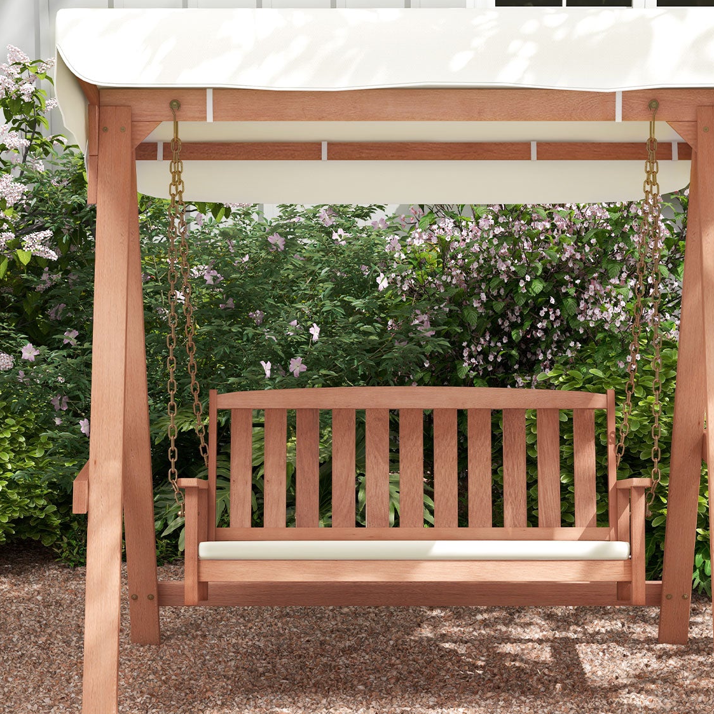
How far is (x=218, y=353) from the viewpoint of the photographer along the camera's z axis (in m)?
4.98

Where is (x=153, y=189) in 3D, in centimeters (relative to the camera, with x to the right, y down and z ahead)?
(-78, -65, 379)

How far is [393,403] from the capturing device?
3.57m

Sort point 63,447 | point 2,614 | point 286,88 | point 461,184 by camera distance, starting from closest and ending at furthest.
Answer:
point 286,88 → point 461,184 → point 2,614 → point 63,447

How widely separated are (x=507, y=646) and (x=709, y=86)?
221 cm

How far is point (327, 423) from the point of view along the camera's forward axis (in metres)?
5.24

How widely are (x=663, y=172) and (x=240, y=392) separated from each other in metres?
1.73

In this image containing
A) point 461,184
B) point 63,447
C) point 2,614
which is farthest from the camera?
point 63,447

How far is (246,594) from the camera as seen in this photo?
314 cm

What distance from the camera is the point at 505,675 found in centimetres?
338

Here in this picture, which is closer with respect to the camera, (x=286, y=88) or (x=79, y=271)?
(x=286, y=88)

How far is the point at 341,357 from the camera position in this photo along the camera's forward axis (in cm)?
507

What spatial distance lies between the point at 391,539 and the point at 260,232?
8.63 feet

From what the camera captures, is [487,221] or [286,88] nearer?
[286,88]

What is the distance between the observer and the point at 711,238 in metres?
2.72

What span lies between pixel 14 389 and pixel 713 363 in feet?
12.2

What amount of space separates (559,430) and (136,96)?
80.1 inches

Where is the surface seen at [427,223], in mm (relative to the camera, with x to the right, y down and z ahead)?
(392, -738, 5342)

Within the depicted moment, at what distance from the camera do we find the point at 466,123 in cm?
309

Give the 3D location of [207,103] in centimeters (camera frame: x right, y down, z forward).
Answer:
(-41, -70, 272)

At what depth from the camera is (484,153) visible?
3363 millimetres

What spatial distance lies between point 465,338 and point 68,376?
6.90 ft
